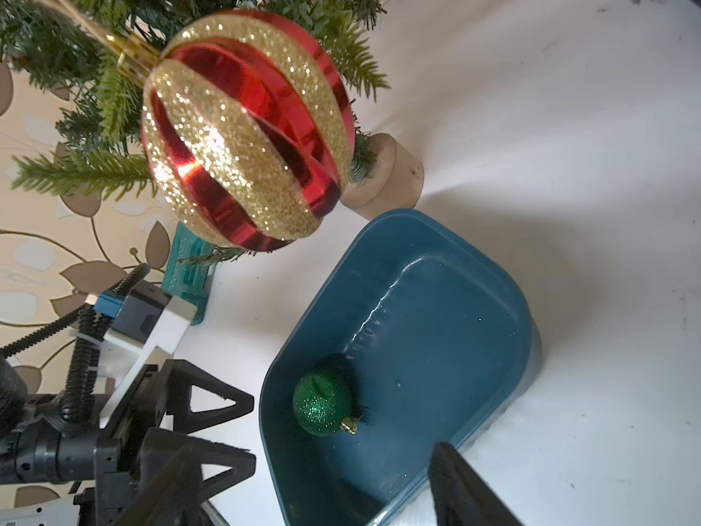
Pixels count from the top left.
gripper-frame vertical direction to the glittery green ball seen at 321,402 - Down.
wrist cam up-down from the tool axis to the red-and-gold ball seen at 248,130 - 3.3 inches up.
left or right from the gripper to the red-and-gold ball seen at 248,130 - Left.
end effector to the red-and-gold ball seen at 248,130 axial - 1.4 inches.
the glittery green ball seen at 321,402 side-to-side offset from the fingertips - 0.5 inches to the right.
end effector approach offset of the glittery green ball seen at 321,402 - 6.5 inches.
